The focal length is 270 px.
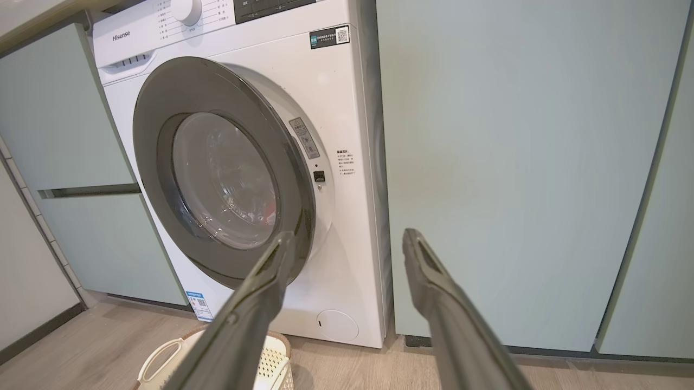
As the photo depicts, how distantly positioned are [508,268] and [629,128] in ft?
0.973

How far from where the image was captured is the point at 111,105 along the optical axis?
59.2 centimetres

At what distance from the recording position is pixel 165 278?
2.621 ft

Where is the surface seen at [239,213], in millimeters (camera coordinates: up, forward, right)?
(-43, 648, -264)

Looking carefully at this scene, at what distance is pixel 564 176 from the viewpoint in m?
0.422

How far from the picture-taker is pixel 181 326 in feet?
2.861

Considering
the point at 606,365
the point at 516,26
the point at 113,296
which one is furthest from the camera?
the point at 113,296

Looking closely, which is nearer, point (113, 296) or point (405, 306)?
point (405, 306)

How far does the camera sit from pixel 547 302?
51.1 cm

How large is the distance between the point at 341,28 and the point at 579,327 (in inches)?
28.54

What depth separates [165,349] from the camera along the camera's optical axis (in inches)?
22.84

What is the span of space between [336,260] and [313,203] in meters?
0.170

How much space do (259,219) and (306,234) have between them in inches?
6.78

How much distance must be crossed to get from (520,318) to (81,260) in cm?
135.8

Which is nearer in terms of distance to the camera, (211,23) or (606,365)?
(211,23)

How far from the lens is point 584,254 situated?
45.9 centimetres

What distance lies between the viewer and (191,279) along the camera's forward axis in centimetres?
76.1

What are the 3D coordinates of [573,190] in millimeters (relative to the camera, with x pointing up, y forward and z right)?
(10, 426, 376)

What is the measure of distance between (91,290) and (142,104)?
0.911 m

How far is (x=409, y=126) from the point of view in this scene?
1.468ft

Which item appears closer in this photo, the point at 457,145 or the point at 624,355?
the point at 457,145

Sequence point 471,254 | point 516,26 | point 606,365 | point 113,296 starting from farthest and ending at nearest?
1. point 113,296
2. point 606,365
3. point 471,254
4. point 516,26

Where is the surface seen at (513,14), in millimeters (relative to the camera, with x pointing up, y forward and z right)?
(259, 361, 237)
